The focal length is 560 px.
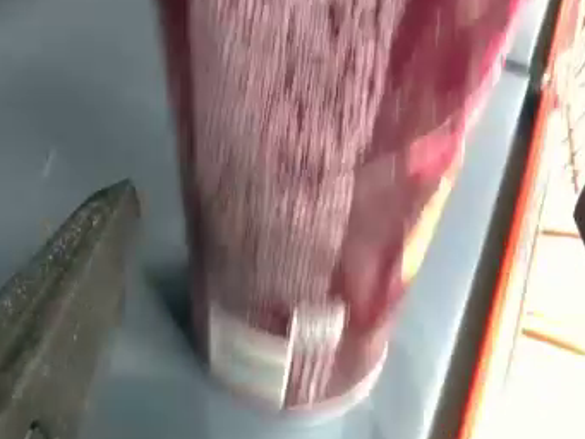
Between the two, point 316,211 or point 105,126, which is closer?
point 316,211

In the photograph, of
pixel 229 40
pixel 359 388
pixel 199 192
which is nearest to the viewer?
pixel 229 40

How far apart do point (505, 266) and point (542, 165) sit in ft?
0.255

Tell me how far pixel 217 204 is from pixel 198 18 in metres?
0.039

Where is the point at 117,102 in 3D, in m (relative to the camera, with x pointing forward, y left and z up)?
(0.257, 0.079, 0.053)

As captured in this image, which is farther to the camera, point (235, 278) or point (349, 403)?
point (349, 403)

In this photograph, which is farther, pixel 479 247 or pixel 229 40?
pixel 479 247

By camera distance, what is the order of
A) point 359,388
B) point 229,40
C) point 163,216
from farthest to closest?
1. point 163,216
2. point 359,388
3. point 229,40

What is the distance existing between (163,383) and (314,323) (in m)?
0.065

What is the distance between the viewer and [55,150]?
23.3cm

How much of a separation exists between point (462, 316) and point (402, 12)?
0.473 ft

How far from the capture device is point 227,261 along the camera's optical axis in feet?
0.403

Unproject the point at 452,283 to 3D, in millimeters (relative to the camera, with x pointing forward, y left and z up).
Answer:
(205, -60, -24)

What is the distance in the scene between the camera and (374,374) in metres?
0.173

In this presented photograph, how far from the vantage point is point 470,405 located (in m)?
0.176

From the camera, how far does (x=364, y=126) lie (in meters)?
0.090

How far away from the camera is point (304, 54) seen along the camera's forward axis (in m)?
0.082

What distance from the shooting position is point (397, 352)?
7.29 inches

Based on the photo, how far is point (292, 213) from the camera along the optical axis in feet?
0.344

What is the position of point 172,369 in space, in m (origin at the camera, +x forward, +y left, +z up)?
(0.174, 0.037, -0.047)

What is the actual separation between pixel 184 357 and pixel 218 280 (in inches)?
2.30

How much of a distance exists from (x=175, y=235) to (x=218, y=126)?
0.119m

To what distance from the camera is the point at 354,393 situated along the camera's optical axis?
16.6 cm
